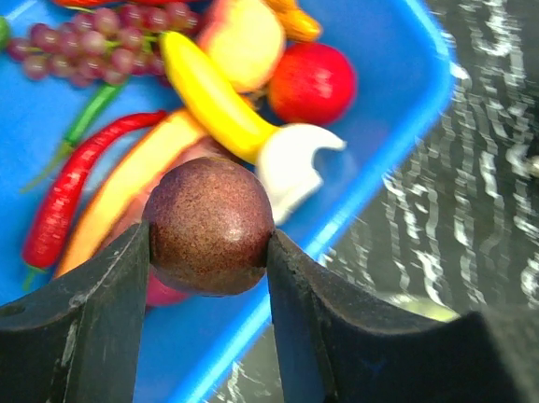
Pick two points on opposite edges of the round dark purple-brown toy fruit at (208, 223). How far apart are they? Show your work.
True size ≈ 5.0 cm
Opposite edges: (197, 159), (222, 294)
Apparent size = sqrt((222 - 197)^2 + (294 - 159)^2) = 137 px
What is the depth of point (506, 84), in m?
0.490
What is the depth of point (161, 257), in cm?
14.0
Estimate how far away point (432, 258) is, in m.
0.444
